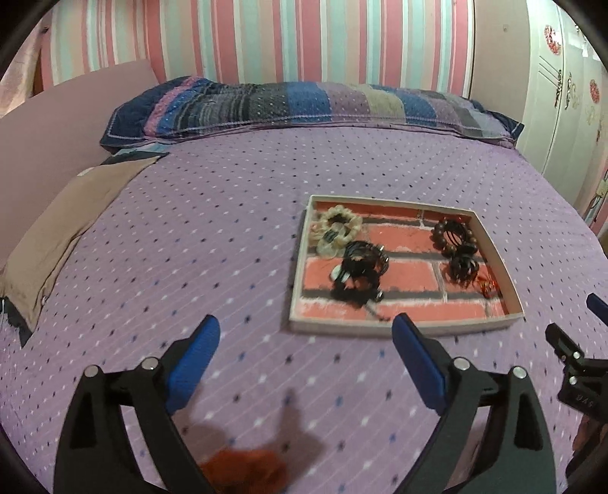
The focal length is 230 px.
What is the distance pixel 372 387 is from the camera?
0.700 feet

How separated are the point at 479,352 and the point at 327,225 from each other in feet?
0.970

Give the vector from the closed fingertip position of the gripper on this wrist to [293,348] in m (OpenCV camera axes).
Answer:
(-0.012, 0.079, 0.123)

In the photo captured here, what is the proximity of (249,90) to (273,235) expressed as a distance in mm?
1001

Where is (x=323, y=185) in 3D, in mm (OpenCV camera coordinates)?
(42, -138, 496)

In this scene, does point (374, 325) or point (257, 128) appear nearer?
point (374, 325)

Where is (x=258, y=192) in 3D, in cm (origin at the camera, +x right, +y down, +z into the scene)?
(-10.0, -12.5, 49.5)

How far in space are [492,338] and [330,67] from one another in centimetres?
158.9

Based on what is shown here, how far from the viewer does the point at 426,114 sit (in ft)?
2.679

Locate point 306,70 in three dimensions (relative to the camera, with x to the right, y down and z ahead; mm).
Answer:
(8, -1138, 1177)

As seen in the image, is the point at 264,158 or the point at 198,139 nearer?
the point at 264,158

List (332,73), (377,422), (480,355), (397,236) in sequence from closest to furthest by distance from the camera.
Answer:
(377,422) < (480,355) < (397,236) < (332,73)

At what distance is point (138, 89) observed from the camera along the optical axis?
3.018ft

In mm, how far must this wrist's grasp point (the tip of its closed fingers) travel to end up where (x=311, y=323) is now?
124

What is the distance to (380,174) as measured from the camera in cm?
52.8

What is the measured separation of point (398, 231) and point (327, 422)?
0.318m

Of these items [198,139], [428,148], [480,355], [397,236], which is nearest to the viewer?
[480,355]

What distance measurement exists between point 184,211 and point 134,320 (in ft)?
0.870

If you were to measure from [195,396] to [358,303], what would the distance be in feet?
0.756

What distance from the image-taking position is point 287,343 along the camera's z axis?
25.8 centimetres

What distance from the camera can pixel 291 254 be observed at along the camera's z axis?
14.12 inches

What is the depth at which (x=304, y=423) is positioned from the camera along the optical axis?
0.188 meters

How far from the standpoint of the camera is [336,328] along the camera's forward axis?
0.811 ft

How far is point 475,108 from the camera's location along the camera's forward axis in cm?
99.8

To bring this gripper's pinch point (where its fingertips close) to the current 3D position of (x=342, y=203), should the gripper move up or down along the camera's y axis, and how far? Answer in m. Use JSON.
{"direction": "up", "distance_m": 0.116}

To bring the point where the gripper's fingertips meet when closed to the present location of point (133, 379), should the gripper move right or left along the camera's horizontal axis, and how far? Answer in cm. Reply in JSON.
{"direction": "left", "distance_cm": 6.0}

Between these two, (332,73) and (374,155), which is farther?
(332,73)
